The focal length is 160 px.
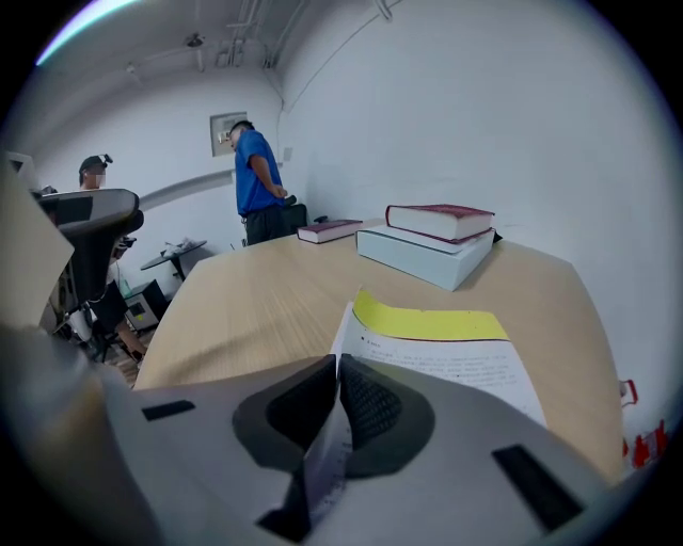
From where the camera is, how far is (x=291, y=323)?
198 millimetres

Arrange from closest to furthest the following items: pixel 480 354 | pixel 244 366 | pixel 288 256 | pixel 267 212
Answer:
pixel 480 354, pixel 244 366, pixel 288 256, pixel 267 212

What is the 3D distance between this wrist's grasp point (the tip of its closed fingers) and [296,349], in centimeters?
7.4

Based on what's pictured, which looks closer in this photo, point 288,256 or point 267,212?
point 288,256

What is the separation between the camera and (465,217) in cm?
22.9

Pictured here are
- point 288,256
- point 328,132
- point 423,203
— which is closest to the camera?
point 288,256

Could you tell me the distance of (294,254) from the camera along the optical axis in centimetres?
45.9

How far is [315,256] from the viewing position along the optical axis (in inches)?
16.70

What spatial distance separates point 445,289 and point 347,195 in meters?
1.115

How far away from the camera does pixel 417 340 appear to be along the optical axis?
0.489 ft

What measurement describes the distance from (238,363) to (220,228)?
2225mm

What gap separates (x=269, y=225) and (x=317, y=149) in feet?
2.900

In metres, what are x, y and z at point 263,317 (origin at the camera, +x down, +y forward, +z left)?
(0.061, 0.213, 0.112)

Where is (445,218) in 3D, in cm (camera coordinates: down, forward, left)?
(-9.7, 24.0, -17.8)

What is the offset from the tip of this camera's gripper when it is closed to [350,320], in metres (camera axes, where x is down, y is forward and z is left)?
(-0.002, 0.071, -0.017)

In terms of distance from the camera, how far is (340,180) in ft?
3.729

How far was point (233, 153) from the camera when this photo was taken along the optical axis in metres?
1.404

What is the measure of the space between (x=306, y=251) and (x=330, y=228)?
12.4 cm

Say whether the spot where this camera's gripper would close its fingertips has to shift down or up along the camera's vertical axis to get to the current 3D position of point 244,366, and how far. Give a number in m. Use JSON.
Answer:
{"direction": "down", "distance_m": 0.043}

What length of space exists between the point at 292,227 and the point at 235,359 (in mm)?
1800

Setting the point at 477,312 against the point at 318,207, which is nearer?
the point at 477,312

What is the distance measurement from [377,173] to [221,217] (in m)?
1.903

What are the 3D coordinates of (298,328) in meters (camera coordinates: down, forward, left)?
(0.067, 0.189, 0.053)

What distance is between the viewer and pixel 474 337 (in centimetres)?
13.6

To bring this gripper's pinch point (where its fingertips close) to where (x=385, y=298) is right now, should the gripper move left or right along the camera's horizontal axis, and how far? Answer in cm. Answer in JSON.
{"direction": "right", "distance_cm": 7.2}

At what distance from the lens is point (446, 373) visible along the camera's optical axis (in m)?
0.114

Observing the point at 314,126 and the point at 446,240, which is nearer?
the point at 446,240
